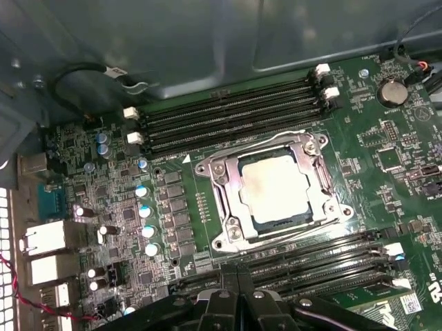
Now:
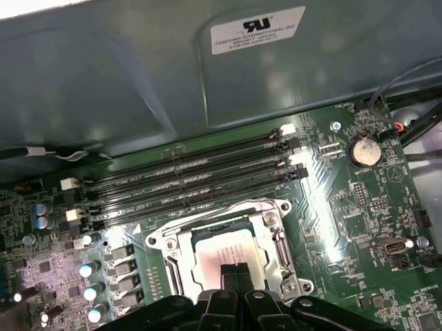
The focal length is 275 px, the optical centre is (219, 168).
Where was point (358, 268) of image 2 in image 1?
[394, 196]
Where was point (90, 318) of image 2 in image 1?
[144, 234]
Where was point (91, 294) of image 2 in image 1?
[145, 211]
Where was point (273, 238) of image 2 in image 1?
[313, 165]
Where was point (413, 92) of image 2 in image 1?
[432, 51]
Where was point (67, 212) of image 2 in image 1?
[128, 136]
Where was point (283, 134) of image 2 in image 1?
[319, 73]
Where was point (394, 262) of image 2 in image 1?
[429, 191]
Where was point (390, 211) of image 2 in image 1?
[420, 145]
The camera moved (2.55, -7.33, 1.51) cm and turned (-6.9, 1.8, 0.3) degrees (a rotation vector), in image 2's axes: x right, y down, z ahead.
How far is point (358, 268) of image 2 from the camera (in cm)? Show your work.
In image 1: (394, 196)
Lens distortion: small
With the camera's turn undone = (394, 196) rotated by (6.9, -1.8, -0.3) degrees = (381, 162)
Parallax in y = 162 - 268 = -106 px
Pixels from centre = 162 - 168 = -6 px
Depth = (focal length × move down - pixels from centre × move ahead) / parallax = (275 × (-7.33) - (-6) × 1.51) / (-106) = (-2015.75 - (-9.06)) / (-106) = -2006.69 / (-106) = 18.9 cm
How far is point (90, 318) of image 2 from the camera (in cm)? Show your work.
In image 1: (144, 234)
Lens distortion: small
With the camera's turn undone = (144, 234) rotated by (6.9, -1.8, -0.3) degrees = (137, 201)
Parallax in y = 201 - 318 = -117 px
Pixels from centre = 201 - 168 = 33 px
Depth = (focal length × move down - pixels from centre × move ahead) / parallax = (275 × (-7.33) - 33 × 1.51) / (-117) = (-2015.75 - 49.83) / (-117) = -2065.58 / (-117) = 17.7 cm
